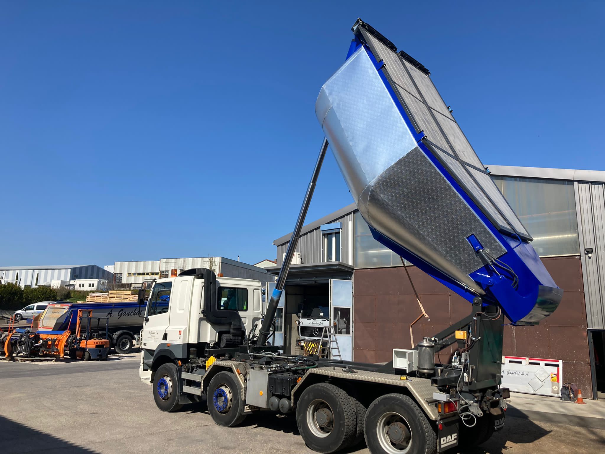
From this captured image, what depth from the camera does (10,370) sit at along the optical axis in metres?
15.9

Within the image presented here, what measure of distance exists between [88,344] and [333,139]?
58.1ft

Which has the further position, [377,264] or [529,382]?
[377,264]

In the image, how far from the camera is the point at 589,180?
12.7 m

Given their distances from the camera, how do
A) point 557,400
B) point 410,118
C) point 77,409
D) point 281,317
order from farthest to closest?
point 281,317 > point 557,400 > point 77,409 > point 410,118

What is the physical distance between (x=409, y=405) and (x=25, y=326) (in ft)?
90.7

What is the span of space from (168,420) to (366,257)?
10484mm

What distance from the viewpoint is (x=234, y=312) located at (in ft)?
32.4

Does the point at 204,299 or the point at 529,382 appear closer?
the point at 204,299

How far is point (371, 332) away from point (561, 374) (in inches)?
252

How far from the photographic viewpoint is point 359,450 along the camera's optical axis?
660cm

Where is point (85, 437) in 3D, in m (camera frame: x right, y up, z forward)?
(-3.59, -3.49, 6.97)

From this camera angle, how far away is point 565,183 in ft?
42.9

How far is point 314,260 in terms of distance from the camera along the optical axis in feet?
63.2

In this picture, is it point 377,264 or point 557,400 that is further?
point 377,264

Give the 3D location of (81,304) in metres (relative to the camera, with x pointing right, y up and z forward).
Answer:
(-11.23, -3.96, 21.47)

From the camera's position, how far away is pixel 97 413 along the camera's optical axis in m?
8.72

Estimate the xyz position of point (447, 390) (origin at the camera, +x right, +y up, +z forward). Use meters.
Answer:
(2.00, -2.26, 5.83)

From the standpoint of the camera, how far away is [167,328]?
9477mm

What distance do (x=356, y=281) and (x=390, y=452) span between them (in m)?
11.5

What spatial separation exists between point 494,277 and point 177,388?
6.71 meters

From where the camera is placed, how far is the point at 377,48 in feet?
22.5

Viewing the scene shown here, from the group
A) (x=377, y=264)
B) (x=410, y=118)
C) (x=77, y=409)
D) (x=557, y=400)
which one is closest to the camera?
(x=410, y=118)
